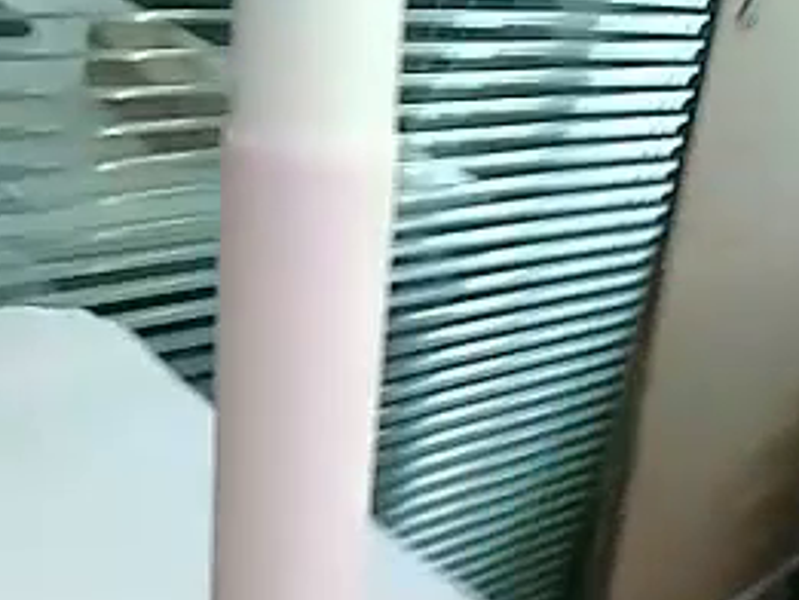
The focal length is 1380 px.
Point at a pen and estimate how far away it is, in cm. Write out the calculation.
Location: (295, 283)
Endpoints: (212, 539), (365, 547)
Size in pixels = √((365 - 212)² + (547 - 539)²) = 153 px
Physical size ≈ 1.3 cm
Distance from the camera = focal length × physical size / size in pixels = 1380 × 1.3 / 153 = 11.7 cm
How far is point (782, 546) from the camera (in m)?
1.667
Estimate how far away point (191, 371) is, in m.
1.016
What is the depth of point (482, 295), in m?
1.227
